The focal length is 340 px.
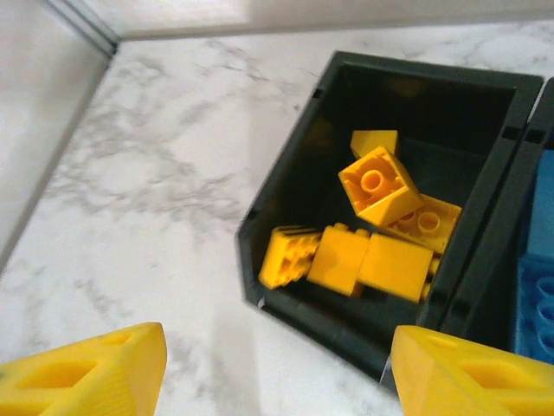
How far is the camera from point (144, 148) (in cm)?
40.3

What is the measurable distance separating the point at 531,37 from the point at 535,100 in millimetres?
137

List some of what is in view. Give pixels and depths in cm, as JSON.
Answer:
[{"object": "yellow-filled bin", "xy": [290, 178], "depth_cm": 21.9}]

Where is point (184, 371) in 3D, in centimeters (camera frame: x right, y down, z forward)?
(-7.7, 13.4, 28.3)

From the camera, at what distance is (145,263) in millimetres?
341

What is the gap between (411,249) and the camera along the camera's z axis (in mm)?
209

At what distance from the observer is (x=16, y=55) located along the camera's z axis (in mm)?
461

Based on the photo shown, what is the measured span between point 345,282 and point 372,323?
0.136 ft

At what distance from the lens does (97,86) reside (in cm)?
51.8

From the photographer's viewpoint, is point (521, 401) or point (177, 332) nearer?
point (521, 401)

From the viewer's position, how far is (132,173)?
0.40m

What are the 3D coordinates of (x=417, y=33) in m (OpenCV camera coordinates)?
(0.125, -0.158, 0.301)

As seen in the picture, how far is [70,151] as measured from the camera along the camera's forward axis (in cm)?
46.7

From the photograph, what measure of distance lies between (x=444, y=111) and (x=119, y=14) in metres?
0.47

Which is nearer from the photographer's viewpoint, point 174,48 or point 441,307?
point 441,307

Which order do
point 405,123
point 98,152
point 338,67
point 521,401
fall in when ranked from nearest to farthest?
point 521,401 → point 338,67 → point 405,123 → point 98,152

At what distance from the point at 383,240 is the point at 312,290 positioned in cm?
7.1

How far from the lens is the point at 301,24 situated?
1.204 ft
